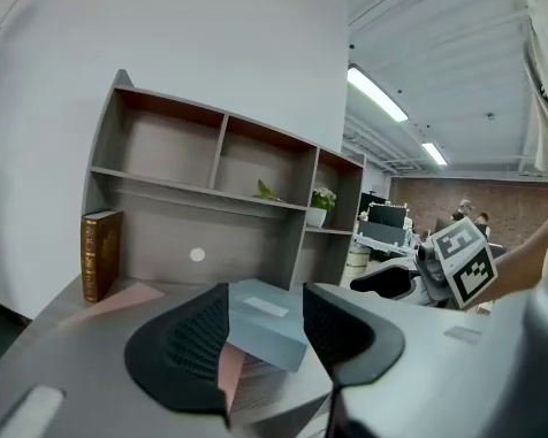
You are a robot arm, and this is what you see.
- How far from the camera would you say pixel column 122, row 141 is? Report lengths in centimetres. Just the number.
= 38.2
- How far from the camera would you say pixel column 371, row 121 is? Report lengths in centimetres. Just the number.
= 266.0
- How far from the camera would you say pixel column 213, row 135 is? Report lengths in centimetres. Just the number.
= 50.8
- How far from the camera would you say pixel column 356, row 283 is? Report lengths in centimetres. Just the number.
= 27.3
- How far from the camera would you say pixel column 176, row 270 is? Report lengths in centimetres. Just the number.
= 53.5
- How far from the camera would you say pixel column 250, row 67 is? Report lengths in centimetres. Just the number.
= 50.6
